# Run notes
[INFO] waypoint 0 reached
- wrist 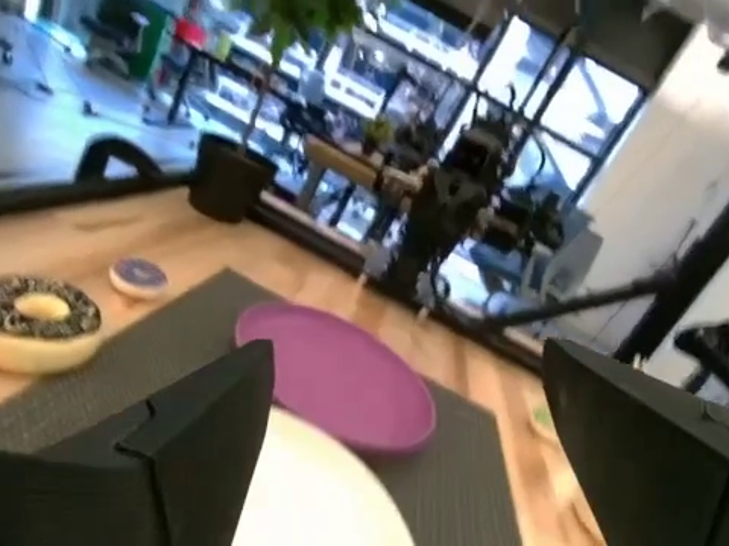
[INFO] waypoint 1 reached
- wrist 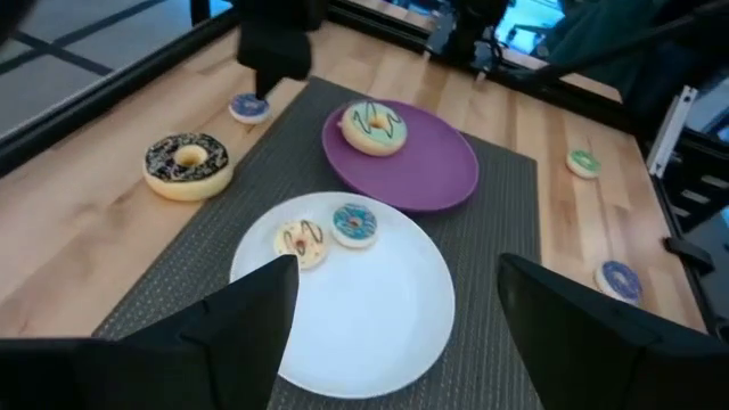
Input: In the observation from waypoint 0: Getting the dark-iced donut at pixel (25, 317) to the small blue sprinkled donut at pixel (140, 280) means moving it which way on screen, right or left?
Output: right
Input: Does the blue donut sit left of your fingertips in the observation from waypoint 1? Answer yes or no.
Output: yes
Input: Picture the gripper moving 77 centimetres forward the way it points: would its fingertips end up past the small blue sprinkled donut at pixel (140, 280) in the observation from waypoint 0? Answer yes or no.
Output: yes
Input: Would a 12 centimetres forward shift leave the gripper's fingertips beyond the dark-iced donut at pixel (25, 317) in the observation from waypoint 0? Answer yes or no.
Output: no
